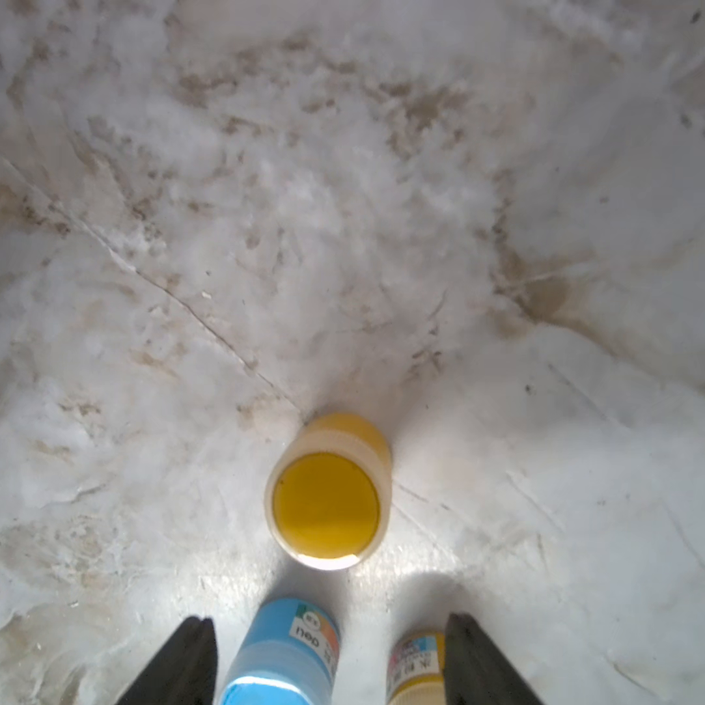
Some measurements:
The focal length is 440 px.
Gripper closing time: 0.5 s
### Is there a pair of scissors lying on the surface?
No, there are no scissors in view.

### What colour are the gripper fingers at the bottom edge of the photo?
The gripper fingers are black.

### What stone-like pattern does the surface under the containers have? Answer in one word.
Marbled

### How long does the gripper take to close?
The gripper takes 0.5 s to close.

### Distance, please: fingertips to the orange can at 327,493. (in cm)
3.1

